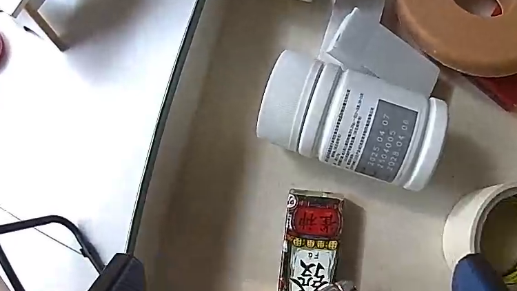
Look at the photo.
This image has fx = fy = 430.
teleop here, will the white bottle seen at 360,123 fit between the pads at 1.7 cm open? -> no
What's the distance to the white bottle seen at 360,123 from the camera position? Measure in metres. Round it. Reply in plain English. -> The white bottle seen at 360,123 is at a depth of 0.14 m.
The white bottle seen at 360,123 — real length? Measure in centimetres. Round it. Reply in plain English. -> Judging from the image, the white bottle seen at 360,123 is about 7 cm long.
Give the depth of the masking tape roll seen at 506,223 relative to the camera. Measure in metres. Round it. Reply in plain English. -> The depth of the masking tape roll seen at 506,223 is 0.17 m.
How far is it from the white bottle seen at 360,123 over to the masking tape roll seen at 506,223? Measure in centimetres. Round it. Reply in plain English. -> As the crow flies, the white bottle seen at 360,123 to the masking tape roll seen at 506,223 is 9 cm.
